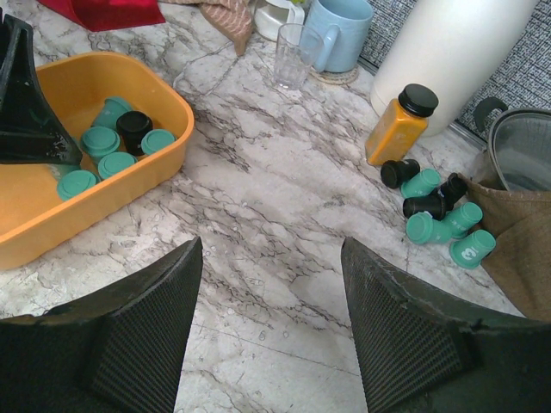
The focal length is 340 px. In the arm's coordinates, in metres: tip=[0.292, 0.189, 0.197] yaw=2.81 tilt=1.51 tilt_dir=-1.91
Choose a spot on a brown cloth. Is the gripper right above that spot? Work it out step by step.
Brown cloth: at (517, 217)
Spot straight below the gripper: (228, 351)
Gap right in the image: about 0.283 m
Gap up in the image: about 0.128 m
Image right, in the arm's axes = (cos(yaw), sin(yaw)) = (cos(2.81), sin(2.81)) = (-0.946, 0.326)
Image up, in the arm's axes = (-sin(yaw), cos(yaw)) = (-0.326, -0.946)
Move = gap right * image right + gap up * image up = 0.283 * (-0.946, 0.326) + 0.128 * (-0.326, -0.946) = (-0.309, -0.029) m
Goal = tip + move = (0.292, 0.189) + (-0.309, -0.029) = (-0.017, 0.160) m
Length of the move = sqrt((-0.309)^2 + (-0.029)^2) = 0.310 m
Lined up (within 0.02 m)? 0.310 >= 0.02, so no
